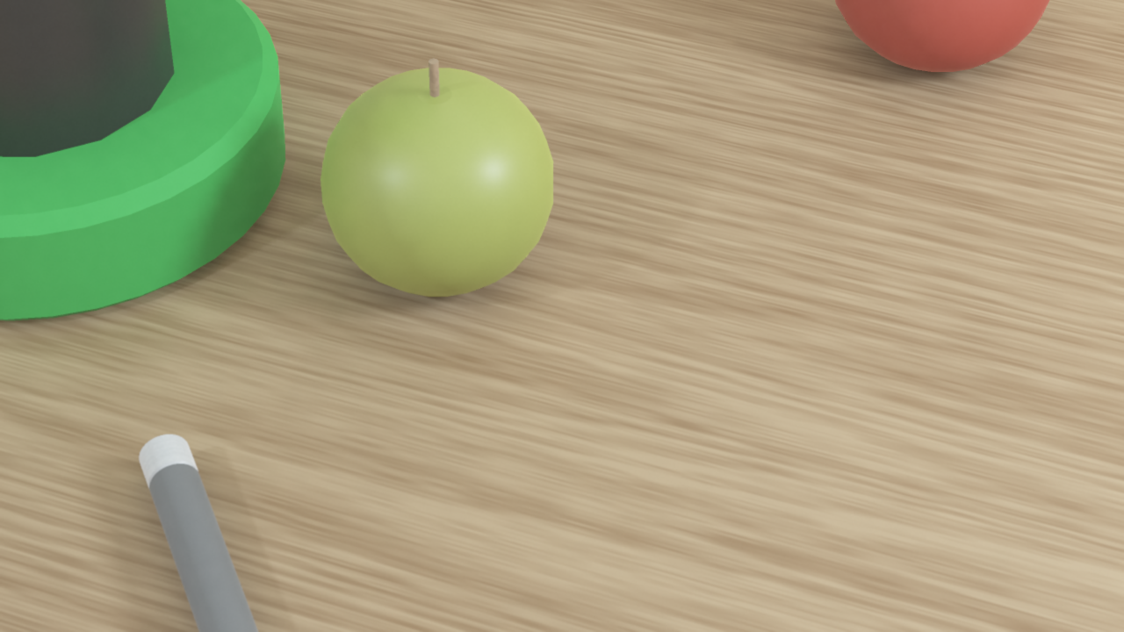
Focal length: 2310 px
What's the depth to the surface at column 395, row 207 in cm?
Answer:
About 57.9 cm from the camera.
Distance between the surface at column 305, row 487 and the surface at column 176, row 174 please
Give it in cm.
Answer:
Straight line: 9.5 cm.
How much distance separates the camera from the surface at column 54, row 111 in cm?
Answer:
It's about 59.7 cm away.
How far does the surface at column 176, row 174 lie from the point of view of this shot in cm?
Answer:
Approximately 59.9 cm.
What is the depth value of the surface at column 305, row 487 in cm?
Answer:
Estimated at 56.1 cm.
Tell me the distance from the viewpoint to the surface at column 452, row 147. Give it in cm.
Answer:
Around 57.8 cm.
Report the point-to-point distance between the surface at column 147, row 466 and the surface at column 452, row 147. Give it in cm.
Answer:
About 10.9 cm apart.
